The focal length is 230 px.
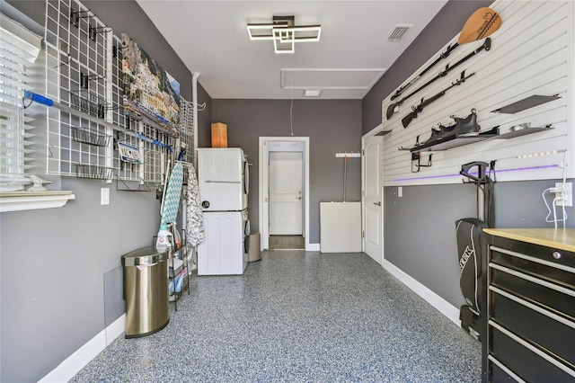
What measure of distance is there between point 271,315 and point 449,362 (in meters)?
1.37

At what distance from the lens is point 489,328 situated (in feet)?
4.06

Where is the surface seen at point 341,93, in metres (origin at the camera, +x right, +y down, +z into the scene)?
(0.97, -1.75, 4.20)

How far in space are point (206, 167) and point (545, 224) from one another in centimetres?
321

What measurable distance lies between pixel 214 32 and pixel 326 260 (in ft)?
11.4

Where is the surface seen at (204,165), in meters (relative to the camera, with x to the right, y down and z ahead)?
(-1.12, -0.35, 3.17)

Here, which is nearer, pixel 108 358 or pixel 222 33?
pixel 108 358

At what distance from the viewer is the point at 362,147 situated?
4406 mm

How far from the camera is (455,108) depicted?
2.04 metres

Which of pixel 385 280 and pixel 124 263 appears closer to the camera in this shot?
pixel 124 263

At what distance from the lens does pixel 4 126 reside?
1.15 m

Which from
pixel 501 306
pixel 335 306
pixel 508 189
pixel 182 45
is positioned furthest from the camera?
pixel 182 45

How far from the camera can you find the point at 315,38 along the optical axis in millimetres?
2443

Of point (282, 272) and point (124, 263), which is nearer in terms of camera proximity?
point (124, 263)

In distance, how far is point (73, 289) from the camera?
1461mm

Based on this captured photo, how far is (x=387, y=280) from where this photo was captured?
9.83ft

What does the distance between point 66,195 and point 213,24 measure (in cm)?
211

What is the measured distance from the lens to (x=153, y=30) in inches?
94.3

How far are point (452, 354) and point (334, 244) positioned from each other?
269 centimetres

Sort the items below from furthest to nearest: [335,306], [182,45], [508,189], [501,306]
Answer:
[182,45], [335,306], [508,189], [501,306]

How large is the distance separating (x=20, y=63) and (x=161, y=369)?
1.93 m

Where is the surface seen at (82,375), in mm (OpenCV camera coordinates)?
(-1292, 1157, 1473)

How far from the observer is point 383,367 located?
5.04 ft
